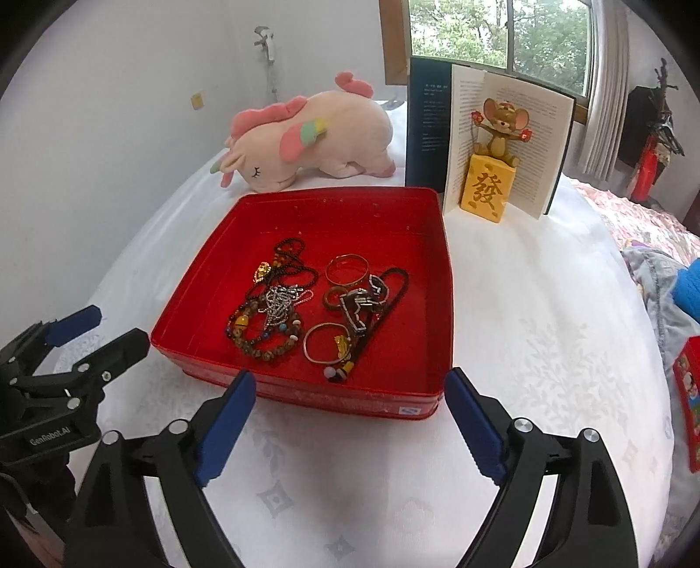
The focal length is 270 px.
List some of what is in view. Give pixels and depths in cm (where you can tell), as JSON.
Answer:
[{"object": "red tin tray", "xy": [442, 279]}, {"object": "white patterned cloth", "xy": [546, 341], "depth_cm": 21.4}, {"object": "silver chain", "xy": [280, 306]}, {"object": "gold bangle", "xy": [347, 270]}, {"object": "silver bangle", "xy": [326, 343]}]

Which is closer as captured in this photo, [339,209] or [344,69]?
[339,209]

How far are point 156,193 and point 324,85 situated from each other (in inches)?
47.25

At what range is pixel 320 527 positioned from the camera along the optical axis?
0.484ft

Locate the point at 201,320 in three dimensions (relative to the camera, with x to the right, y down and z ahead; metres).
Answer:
(-0.164, 0.025, 0.268)

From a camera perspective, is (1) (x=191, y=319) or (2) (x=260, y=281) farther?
(2) (x=260, y=281)

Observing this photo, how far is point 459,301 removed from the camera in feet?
0.850

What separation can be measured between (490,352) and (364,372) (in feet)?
0.387

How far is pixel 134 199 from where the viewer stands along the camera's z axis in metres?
0.888

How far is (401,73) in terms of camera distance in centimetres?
122.2

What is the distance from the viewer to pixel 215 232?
280 millimetres

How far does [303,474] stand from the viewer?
0.177m

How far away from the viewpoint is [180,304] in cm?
23.3

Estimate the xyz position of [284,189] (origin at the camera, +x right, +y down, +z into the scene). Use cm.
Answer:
(-11.5, -19.4, 44.4)

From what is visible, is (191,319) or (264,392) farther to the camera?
(191,319)

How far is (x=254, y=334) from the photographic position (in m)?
0.262

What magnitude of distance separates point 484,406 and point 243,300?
27.3 centimetres

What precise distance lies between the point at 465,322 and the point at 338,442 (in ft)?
0.526
